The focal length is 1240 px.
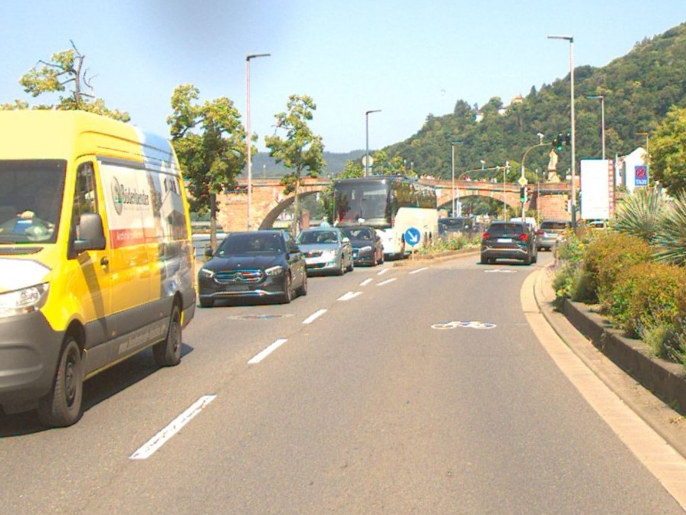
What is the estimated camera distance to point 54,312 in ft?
32.0

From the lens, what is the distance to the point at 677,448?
8.27 m

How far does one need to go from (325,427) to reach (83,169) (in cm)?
323

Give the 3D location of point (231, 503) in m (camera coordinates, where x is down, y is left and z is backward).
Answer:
(1.32, 0.63, -7.08)

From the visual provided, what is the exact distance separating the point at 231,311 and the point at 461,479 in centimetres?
1720

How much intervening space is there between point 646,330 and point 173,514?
601cm

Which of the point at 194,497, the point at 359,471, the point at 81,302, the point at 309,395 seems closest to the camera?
the point at 194,497

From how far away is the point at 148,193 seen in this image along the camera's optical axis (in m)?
13.4

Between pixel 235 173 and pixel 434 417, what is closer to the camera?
pixel 434 417

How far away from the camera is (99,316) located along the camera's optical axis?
10.9m

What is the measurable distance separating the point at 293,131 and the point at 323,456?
51.6 metres

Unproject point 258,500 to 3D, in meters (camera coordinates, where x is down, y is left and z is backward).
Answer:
(1.31, 0.47, -7.09)

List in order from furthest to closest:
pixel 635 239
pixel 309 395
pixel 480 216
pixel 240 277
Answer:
1. pixel 480 216
2. pixel 240 277
3. pixel 635 239
4. pixel 309 395

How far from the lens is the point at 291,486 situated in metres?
7.48

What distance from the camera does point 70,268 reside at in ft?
33.4

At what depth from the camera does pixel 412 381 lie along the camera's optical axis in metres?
12.3

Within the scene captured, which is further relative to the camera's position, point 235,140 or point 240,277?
point 235,140

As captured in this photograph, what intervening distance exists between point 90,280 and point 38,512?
3739 mm

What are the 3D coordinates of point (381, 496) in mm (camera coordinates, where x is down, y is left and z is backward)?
(1304, -225, -7149)

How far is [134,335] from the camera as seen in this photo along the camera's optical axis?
40.0 feet

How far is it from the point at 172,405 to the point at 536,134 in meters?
60.0

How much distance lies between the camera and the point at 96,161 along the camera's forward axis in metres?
11.5
